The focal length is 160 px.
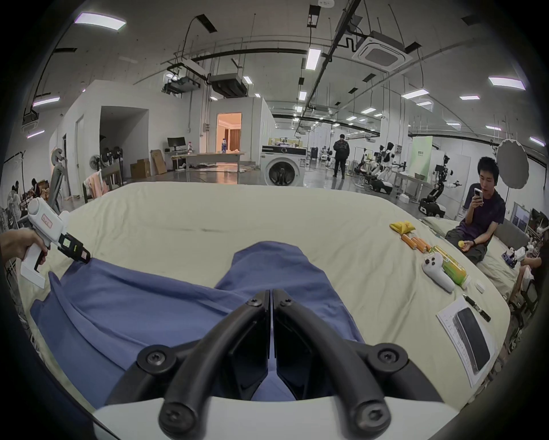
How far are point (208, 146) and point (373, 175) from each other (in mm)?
6668

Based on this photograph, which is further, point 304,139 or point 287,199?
point 304,139

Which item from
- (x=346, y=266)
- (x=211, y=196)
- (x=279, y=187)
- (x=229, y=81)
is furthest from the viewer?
(x=229, y=81)

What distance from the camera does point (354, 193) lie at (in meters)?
1.002

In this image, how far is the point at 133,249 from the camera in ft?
1.032

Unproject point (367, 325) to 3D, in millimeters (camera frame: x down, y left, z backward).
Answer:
(174, -154, -205)

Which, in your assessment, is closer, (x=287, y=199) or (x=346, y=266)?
(x=346, y=266)

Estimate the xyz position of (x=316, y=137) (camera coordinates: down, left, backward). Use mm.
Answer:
(-3994, -2014, -7021)

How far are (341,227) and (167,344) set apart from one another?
0.547 meters

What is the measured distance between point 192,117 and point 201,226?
23.216 ft

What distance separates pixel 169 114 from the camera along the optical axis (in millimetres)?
4380

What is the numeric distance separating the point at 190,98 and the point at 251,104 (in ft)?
8.510

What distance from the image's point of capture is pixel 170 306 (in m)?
0.205

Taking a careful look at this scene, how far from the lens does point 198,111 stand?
16.892 feet

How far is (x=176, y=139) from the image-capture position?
15.686 feet

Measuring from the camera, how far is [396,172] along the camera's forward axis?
3765 mm

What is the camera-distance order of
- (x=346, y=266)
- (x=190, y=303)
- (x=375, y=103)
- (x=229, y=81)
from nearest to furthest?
(x=190, y=303) → (x=346, y=266) → (x=229, y=81) → (x=375, y=103)

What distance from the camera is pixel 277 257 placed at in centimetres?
32.1

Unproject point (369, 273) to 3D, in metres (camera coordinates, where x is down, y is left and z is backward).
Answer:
(0.120, -0.216, -0.318)

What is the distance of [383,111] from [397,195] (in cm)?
422.3

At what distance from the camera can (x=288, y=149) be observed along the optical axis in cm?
194.1

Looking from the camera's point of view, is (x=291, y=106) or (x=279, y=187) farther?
(x=291, y=106)

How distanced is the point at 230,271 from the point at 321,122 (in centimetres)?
839.2
